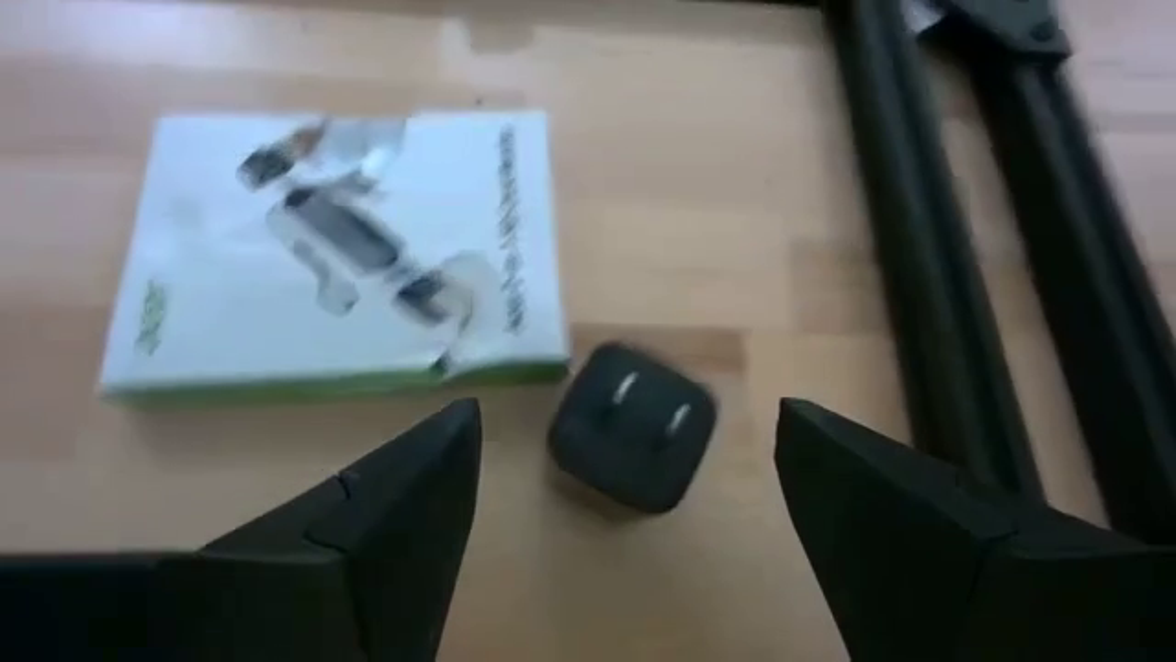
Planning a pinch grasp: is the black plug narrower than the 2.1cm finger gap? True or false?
False.
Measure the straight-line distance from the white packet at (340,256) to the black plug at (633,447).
~10cm.
